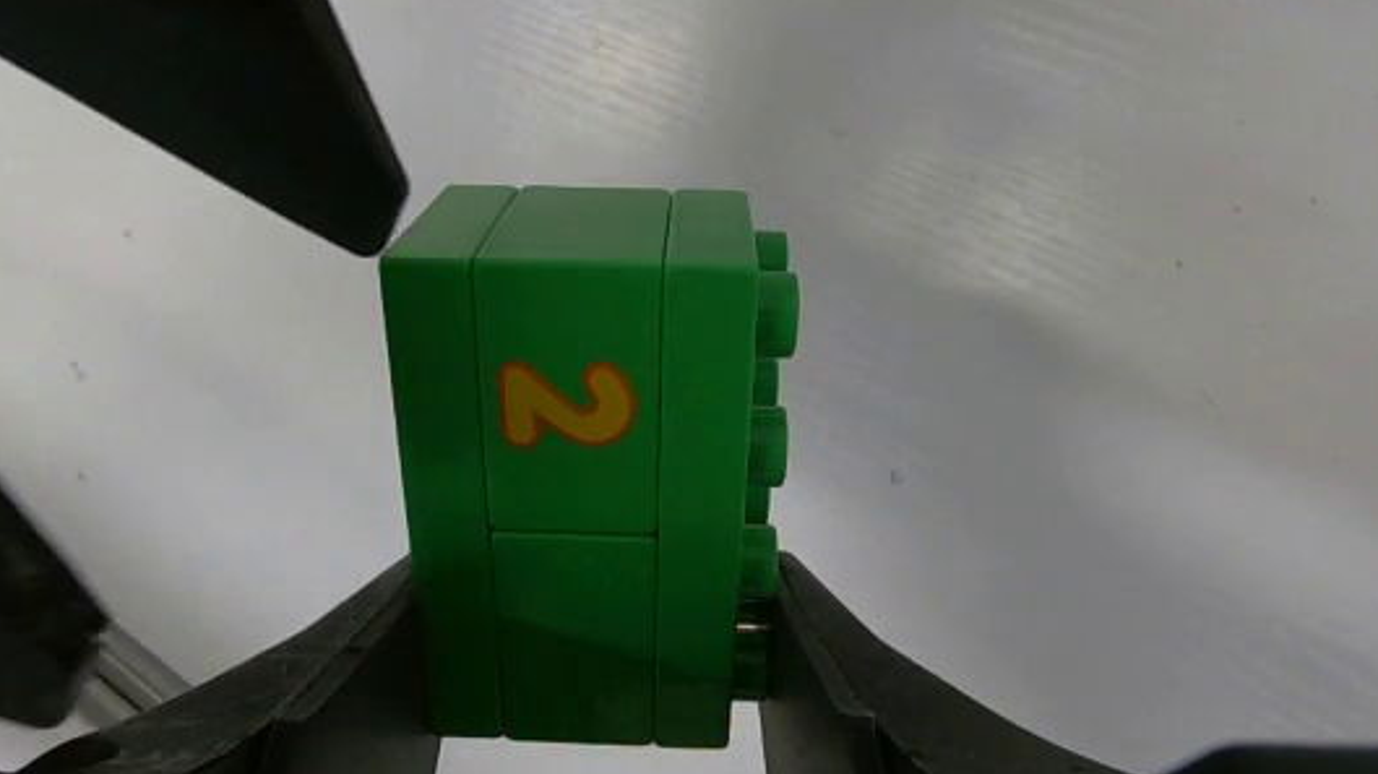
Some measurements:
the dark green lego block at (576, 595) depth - 4.7 inches.
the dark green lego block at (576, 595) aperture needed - 0.7 inches.
